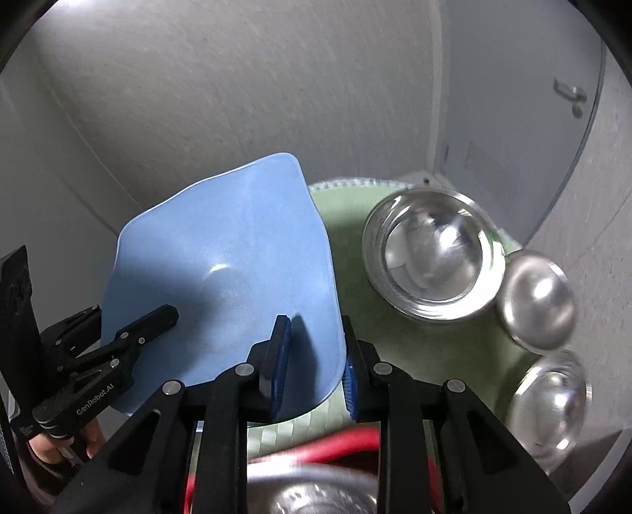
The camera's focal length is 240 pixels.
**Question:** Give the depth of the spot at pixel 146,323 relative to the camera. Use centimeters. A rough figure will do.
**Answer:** Around 14 centimeters.

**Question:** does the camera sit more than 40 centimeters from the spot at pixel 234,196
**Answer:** no

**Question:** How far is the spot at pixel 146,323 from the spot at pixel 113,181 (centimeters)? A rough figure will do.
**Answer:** 132 centimeters

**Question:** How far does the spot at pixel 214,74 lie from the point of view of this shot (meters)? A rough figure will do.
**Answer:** I'd say 0.81 meters.

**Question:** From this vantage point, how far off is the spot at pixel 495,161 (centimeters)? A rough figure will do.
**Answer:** Maybe 101 centimeters.

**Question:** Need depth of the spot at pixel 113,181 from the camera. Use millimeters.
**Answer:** Looks like 953 millimeters.

